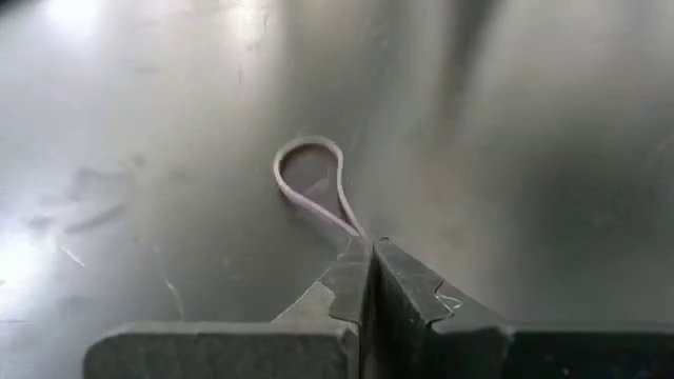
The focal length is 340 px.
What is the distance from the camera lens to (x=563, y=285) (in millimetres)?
118

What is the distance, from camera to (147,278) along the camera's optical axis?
0.123 meters

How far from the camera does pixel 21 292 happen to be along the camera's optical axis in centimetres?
12.1

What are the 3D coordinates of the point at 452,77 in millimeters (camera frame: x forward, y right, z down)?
(190, 63, -65)

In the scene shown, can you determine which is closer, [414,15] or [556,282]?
[556,282]

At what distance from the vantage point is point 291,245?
130 millimetres

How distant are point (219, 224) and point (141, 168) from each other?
0.171 feet

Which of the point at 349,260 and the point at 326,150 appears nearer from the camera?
the point at 349,260

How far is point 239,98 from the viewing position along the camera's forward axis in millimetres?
183

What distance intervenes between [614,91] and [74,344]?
0.264 meters

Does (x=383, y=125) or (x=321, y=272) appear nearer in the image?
(x=321, y=272)

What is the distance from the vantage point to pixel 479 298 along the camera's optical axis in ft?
0.382

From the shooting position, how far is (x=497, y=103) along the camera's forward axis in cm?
17.6

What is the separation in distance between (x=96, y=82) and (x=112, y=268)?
12.8cm

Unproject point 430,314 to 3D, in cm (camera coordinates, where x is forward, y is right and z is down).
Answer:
(6.0, 1.6, 2.1)

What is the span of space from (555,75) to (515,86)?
2.8cm

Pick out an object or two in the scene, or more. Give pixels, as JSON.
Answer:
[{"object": "thin rubber band", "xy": [314, 192]}]

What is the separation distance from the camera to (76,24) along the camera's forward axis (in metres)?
0.237
